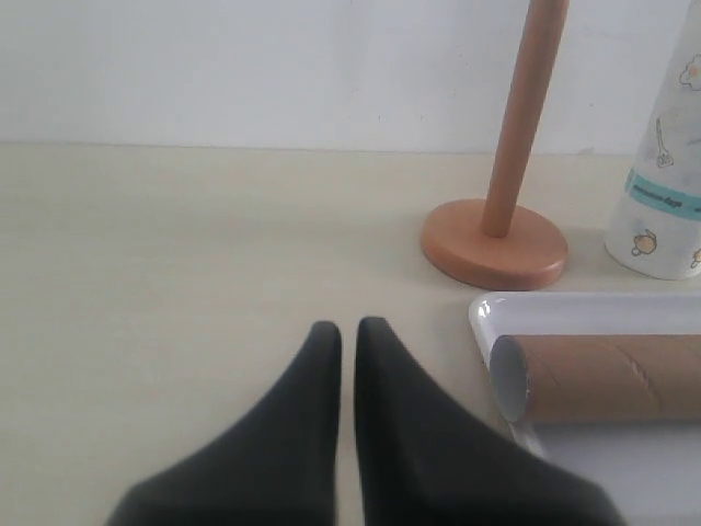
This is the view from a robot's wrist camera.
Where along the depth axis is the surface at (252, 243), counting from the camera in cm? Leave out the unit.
49.4
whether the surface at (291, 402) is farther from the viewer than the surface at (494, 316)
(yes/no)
no
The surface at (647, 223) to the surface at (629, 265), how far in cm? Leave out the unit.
4.5
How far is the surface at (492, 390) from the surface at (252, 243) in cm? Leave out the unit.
24.8
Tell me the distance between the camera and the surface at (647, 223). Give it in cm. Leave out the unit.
46.3
